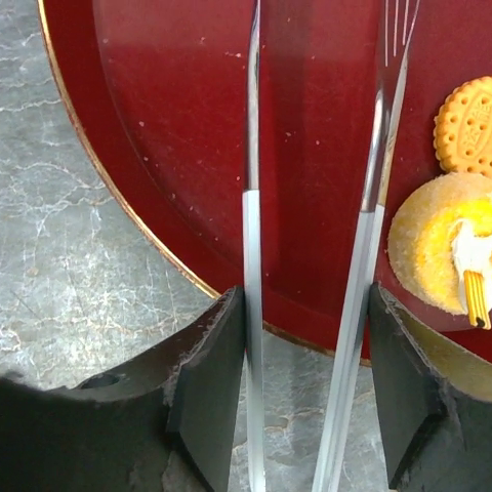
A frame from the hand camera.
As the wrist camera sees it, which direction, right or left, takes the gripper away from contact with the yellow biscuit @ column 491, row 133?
Left

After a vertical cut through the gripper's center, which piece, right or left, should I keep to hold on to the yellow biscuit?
Right

